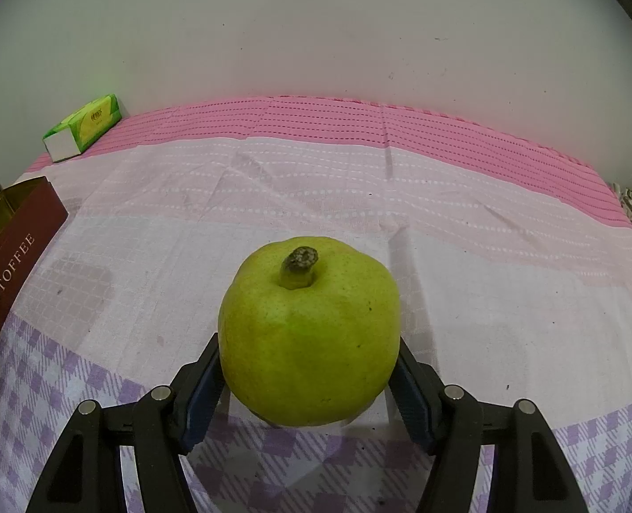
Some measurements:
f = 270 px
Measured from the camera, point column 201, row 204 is 18.4 centimetres away.
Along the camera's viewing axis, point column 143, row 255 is 15.2 centimetres out.
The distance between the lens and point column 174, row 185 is 20.2 centimetres.
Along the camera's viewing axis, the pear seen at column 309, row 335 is 6.9 centimetres out.
